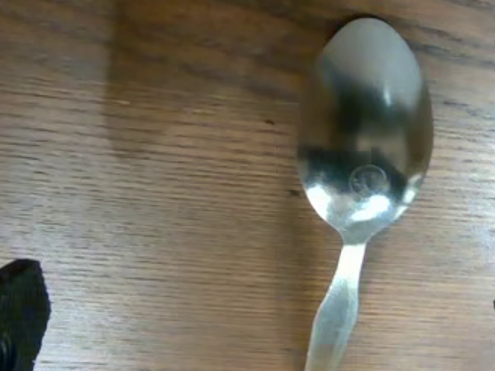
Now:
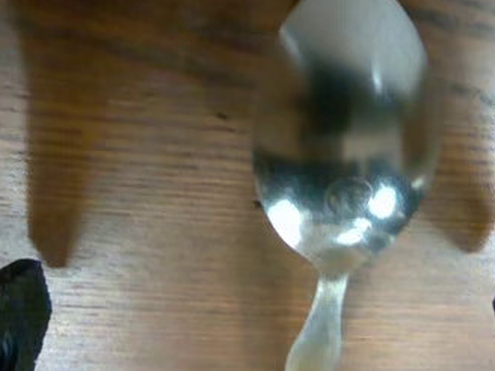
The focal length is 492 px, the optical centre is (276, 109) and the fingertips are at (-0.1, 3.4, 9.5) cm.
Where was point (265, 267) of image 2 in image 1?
[296, 246]
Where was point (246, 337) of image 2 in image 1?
[278, 309]
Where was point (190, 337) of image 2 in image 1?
[232, 308]
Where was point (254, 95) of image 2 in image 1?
[296, 106]
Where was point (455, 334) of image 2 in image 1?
[453, 310]
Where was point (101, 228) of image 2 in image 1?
[166, 211]
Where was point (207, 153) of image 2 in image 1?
[257, 150]
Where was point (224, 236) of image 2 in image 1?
[265, 218]
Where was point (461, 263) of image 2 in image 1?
[455, 245]
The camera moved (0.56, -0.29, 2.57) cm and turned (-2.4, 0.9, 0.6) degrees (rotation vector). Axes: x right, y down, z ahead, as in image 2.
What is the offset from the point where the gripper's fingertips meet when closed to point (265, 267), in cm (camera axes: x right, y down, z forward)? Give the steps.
In image 1: (296, 246)
Lens distortion: small
Without the rotation = (296, 246) rotated by (2.4, -0.9, -0.6) degrees = (289, 224)
Parallax in y = 224 - 267 = -43 px
Pixels from centre = 224 - 109 = 115 px
Depth = (focal length * move down - pixels from centre * move ahead) / parallax = (492 * (-0.29) - 115 * 2.57) / (-43) = (-142.68 - 295.55) / (-43) = -438.23 / (-43) = 10.2 cm
Right of the camera = (x - centre x) * depth / focal length = (265 - 276) * 10.2 / 492 = -0.2 cm
Down from the camera = (y - centre y) * depth / focal length = (267 - 109) * 10.2 / 492 = 3.3 cm
From the fingertips = (right, down, depth) - fingertips = (-0.2, 3.3, 10.2) - (-0.1, 3.4, 9.5) = (-0.1, -0.1, 0.7) cm
Between the fingers? maybe
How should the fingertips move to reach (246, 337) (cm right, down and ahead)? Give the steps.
In image 1: (278, 309)
Lens distortion: small
Without the rotation = (278, 309) rotated by (2.4, -0.9, -0.6) degrees = (272, 285)
Parallax in y = 285 - 337 = -52 px
Pixels from centre = 285 - 109 = 176 px
Depth = (focal length * move down - pixels from centre * move ahead) / parallax = (492 * (-0.29) - 176 * 2.57) / (-52) = (-142.68 - 452.32) / (-52) = -595 / (-52) = 11.4 cm
Right of the camera = (x - centre x) * depth / focal length = (246 - 276) * 11.4 / 492 = -0.7 cm
Down from the camera = (y - centre y) * depth / focal length = (337 - 109) * 11.4 / 492 = 5.3 cm
From the fingertips = (right, down, depth) - fingertips = (-0.7, 5.3, 11.4) - (-0.1, 3.4, 9.5) = (-0.6, 1.9, 1.9) cm
Between the fingers? no
